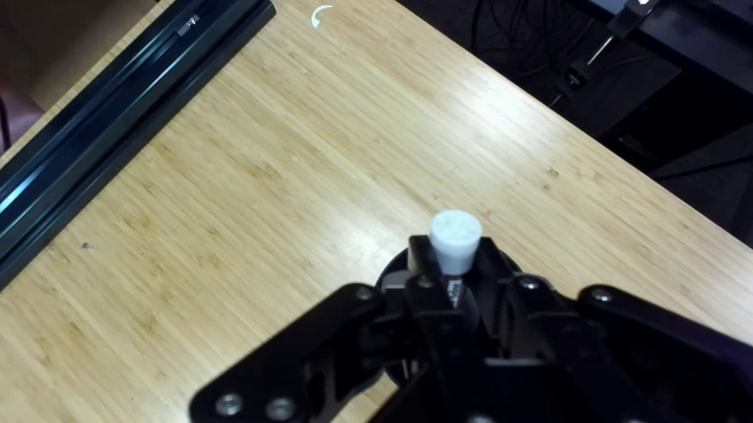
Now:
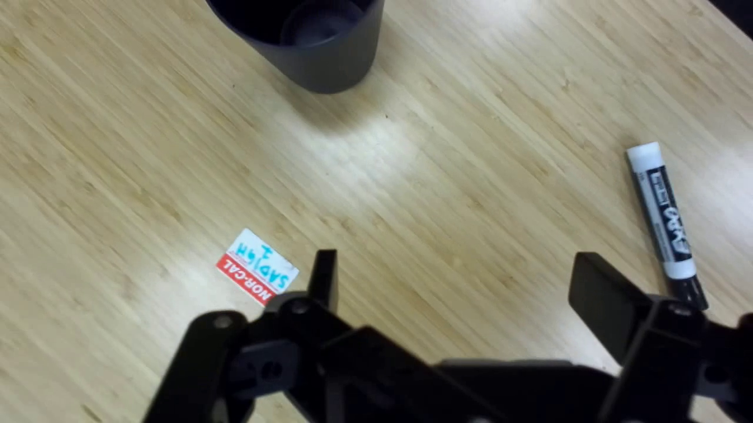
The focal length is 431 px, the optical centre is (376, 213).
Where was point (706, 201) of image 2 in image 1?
out of view
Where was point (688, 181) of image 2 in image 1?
out of view
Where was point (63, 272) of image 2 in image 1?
out of view
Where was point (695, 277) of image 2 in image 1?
out of view
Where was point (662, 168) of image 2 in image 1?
out of view
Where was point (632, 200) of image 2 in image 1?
out of view
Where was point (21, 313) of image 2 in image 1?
out of view
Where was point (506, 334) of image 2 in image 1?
out of view
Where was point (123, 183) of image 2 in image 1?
out of view
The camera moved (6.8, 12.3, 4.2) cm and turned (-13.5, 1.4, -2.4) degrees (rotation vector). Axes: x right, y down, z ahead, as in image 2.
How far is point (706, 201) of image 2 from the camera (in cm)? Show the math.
In image 1: out of view, so can't triangulate
Depth by eye ≈ 29.6 cm
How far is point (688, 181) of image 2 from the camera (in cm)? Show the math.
In image 1: out of view, so can't triangulate
Depth by eye ≈ 29.7 cm
